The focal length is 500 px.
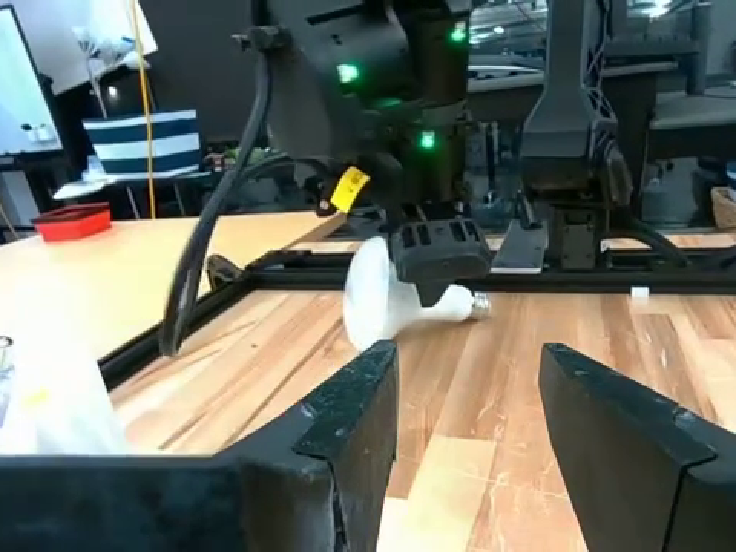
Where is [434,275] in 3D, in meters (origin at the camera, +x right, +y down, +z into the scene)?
(0.039, 0.000, 0.283)

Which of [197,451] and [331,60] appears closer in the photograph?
[331,60]

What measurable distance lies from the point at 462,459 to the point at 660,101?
0.808 metres

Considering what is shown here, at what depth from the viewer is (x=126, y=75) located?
11.418 feet

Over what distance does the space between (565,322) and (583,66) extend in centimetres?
21.3

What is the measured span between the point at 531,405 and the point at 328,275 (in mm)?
296

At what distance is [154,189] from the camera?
211.3 cm

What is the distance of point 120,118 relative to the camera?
203.4cm

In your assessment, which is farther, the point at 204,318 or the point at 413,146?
the point at 204,318

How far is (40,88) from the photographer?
3332mm

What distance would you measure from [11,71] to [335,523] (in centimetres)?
416.7

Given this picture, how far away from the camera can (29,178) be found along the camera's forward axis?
12.183 feet

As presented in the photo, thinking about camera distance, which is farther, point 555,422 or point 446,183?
point 446,183

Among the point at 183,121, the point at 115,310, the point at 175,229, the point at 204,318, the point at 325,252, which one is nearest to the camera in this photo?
the point at 204,318

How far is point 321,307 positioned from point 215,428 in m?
0.191

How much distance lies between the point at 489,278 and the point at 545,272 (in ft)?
0.174

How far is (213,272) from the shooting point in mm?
593

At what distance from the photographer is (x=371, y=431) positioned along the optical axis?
0.079 meters

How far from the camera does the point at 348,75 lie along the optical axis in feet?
0.748

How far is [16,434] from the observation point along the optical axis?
144 mm

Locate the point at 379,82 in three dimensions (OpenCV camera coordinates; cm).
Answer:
(0.6, -9.3, 23.9)

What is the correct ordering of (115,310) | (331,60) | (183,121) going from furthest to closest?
1. (183,121)
2. (115,310)
3. (331,60)

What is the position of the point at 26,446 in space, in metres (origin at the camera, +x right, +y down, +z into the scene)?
(-0.094, 0.048, 0.145)
